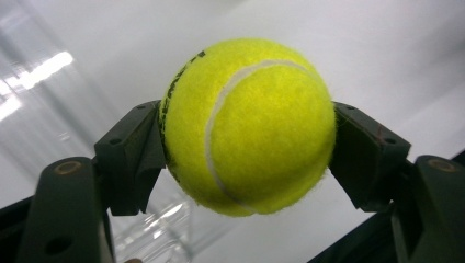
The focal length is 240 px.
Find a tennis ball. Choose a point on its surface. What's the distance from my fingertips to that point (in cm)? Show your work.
Where the fingertips would meet: at (243, 121), depth ~ 10.8 cm
Tennis ball: at (247, 123), depth ~ 7.6 cm
Ahead = object depth - fingertip depth = 7.6 - 10.8 = -3.2 cm
Right of the fingertips ~ 0.0 cm
Down from the fingertips ~ 0.2 cm
Straight-line distance = sqrt(ahead**2 + right**2 + down**2) = sqrt((-3.2)**2 + 0.0**2 + 0.2**2) = 3.2 cm
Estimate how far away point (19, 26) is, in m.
0.190
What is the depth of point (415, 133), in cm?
25.1
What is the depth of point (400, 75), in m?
0.239
